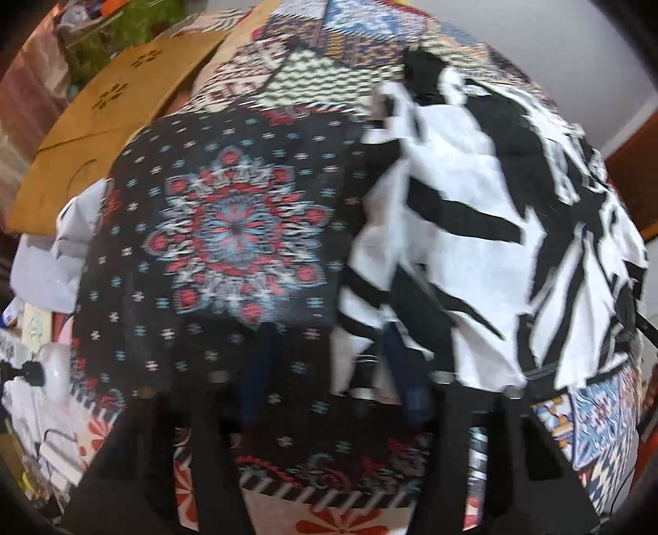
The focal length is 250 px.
1. Find the depth of point 335,353. Report lengths in centimetres. Reply in plain English.
12.0cm from the camera.
2. what is distance of the point seen at 485,231 to the camera
Report lengths in centimetres. Reply in plain English.
Approximately 12.5cm.
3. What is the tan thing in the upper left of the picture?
A cardboard-like item with dark printed marks
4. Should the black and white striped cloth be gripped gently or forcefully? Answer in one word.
Gently
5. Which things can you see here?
Zebra-striped cloth, black fabric with a medallion, patterned tablecloth, tan cardboard-like item, gripper
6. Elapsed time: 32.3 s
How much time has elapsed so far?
The elapsed time is 32.3 s.
7. Estimate how far from the lens point 221,369 is. Report lengths in centimetres. Reply in plain English.
About 11.0cm from the camera.
8. For this image, determine the depth of point 193,173. Report lengths in centimetres. Reply in plain English.
13.5cm.
